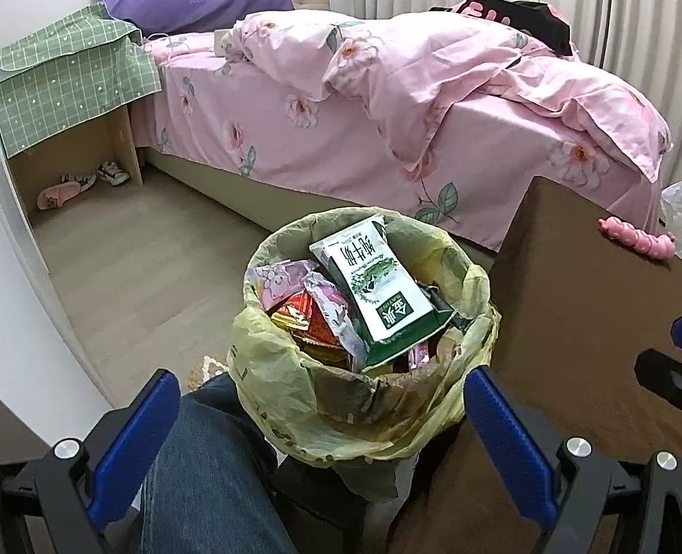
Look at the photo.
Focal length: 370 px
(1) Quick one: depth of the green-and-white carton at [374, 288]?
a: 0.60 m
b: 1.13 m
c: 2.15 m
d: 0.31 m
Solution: d
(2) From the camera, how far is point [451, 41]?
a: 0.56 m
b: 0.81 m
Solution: a
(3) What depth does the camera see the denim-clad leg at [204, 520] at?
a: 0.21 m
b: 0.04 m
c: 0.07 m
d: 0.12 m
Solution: a
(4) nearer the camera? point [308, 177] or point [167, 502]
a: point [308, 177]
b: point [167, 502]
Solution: b
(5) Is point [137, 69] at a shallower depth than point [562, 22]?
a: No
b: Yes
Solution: a
